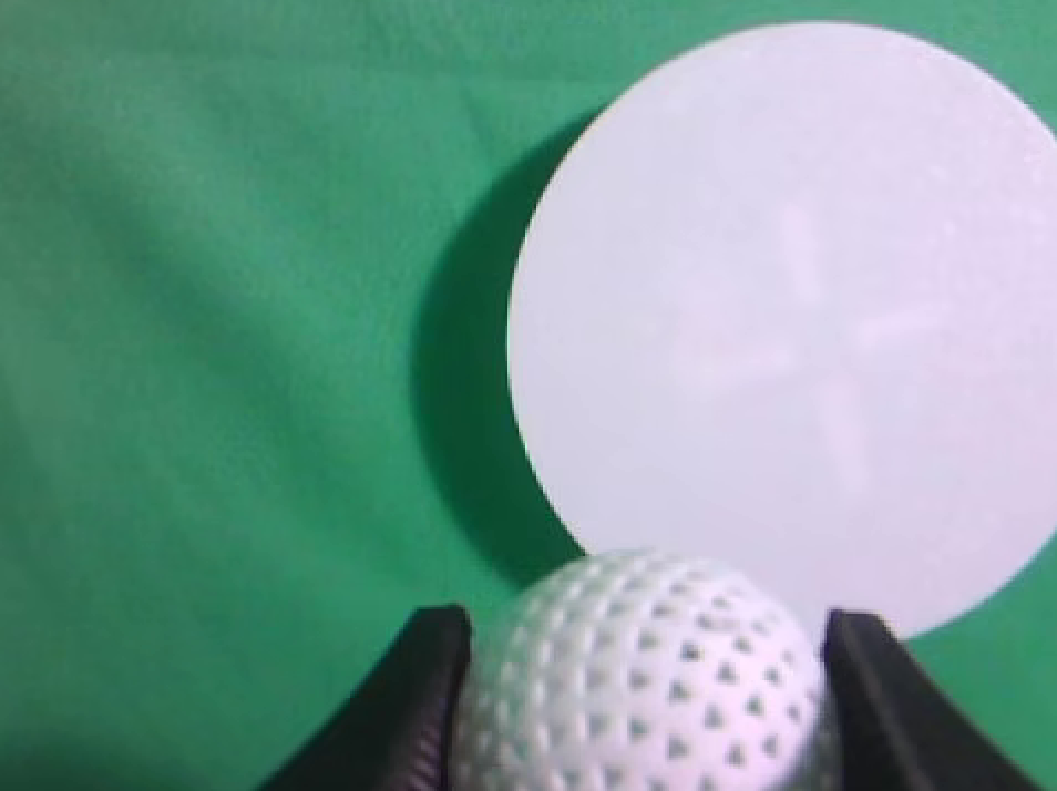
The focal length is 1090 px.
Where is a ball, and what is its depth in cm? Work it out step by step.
Location: (645, 743)
Edges: (453, 759), (838, 759)
Size in pixels = 838 - 453 = 385 px
Physical size ≈ 3.5 cm
Distance from the camera = focal length × physical size / size in pixels = 1090 × 3.5 / 385 = 9.9 cm
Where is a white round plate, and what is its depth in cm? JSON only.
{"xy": [814, 337], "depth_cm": 20.7}
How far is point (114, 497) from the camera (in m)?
0.226
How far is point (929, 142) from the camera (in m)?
0.204
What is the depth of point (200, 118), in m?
0.223
